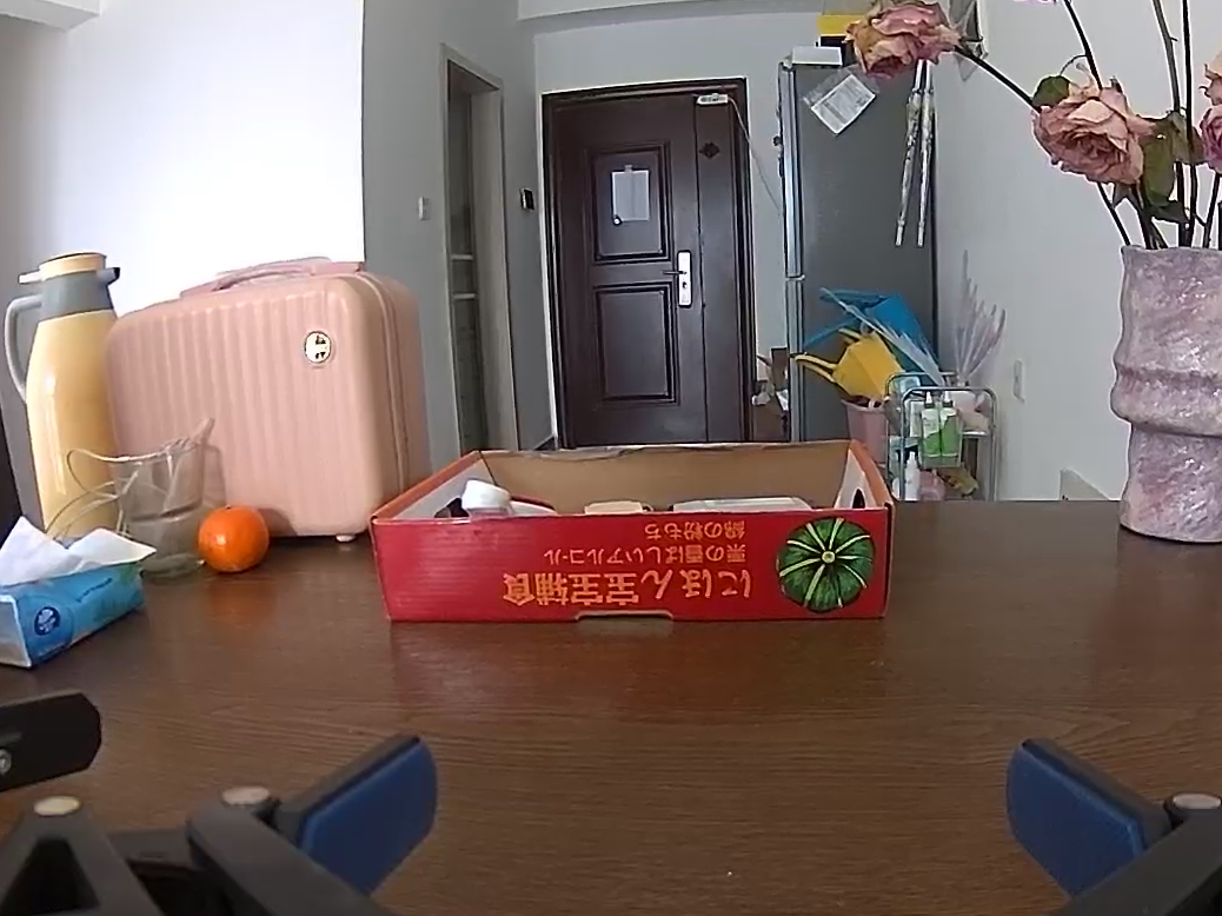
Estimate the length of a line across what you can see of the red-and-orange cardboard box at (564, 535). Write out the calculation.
Real size ≈ 32.5 cm
Edge pixels: (373, 540), (890, 529)
Size in pixels = √((890 - 373)² + (540 - 529)²) = 517 px
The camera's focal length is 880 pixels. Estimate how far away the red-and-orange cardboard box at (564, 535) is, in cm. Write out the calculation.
Depth = focal length × real size / size in pixels = 880 × 32.5 / 517 = 55.3 cm
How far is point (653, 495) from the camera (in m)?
0.75
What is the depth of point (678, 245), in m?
4.79
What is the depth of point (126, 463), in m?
0.64
